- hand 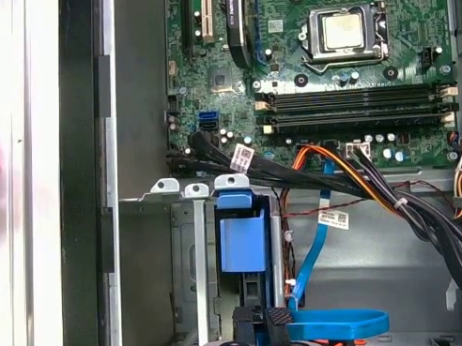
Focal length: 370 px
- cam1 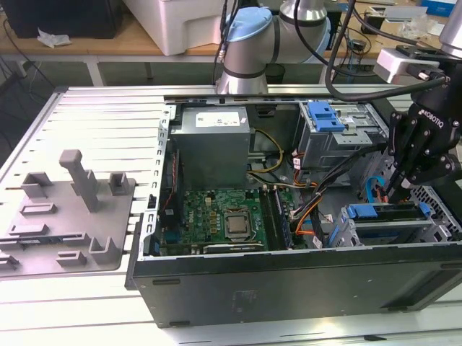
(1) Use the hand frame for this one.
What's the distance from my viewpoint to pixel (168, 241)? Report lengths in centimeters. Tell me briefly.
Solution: Its depth is about 33.5 cm.
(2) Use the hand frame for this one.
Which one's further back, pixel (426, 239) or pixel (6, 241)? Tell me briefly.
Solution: Pixel (6, 241) is further.
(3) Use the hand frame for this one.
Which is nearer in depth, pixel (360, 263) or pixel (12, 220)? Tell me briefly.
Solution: That's pixel (360, 263).
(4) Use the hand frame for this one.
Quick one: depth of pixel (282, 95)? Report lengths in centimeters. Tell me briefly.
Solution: Close to 32.2 cm.
